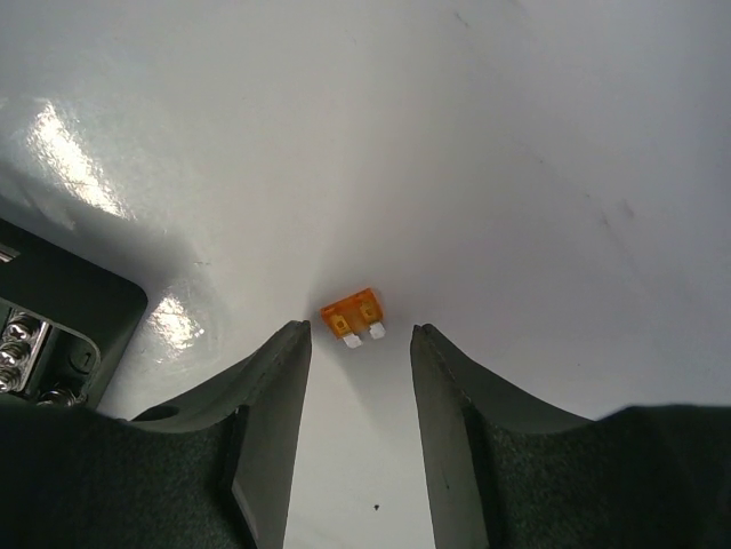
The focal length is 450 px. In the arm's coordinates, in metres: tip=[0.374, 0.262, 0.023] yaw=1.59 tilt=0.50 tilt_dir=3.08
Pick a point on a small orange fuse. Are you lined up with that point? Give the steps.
Small orange fuse: pixel (356, 313)
Spot straight below the gripper: (351, 326)
Error right in the picture ≈ 0.001 m
Error up in the picture ≈ 0.004 m
Picture right, in the arm's axes = (cos(yaw), sin(yaw)) = (cos(1.59), sin(1.59)) = (-0.019, 1.000)
Picture up, in the arm's axes = (-sin(yaw), cos(yaw)) = (-1.000, -0.019)
Move = error right · picture right + error up · picture up = 0.001 · (-0.019, 1.000) + 0.004 · (-1.000, -0.019) = (-0.004, 0.001) m
Target = tip + move = (0.374, 0.262) + (-0.004, 0.001) = (0.370, 0.263) m
Distance to move = √((-0.004)² + 0.001²) = 0.004 m
Lined up (within 0.02 m)? 0.004 < 0.02, so yes
